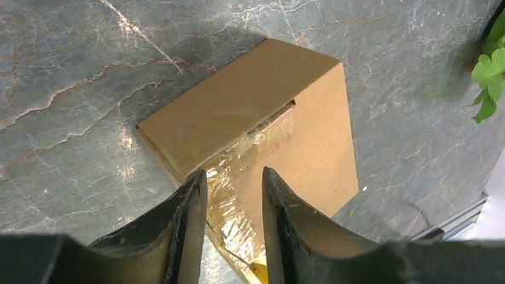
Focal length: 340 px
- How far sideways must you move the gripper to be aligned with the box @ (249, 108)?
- Right: 1 centimetre.
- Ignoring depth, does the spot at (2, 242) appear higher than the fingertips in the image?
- No.
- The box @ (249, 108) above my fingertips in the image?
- Yes.
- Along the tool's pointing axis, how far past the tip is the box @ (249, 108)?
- 3 centimetres.
